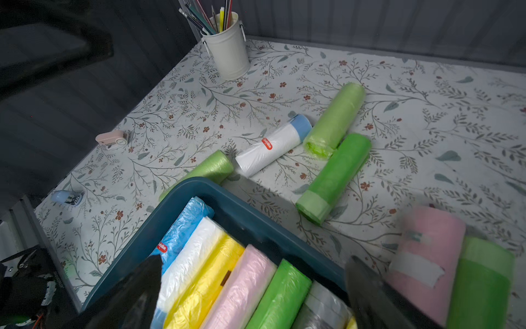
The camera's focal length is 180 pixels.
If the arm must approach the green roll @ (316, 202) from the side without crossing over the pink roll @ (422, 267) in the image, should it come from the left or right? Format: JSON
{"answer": "left"}

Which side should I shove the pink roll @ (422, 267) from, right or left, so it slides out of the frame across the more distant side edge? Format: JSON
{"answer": "right"}

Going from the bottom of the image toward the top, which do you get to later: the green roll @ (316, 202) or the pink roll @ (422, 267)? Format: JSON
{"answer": "the green roll"}

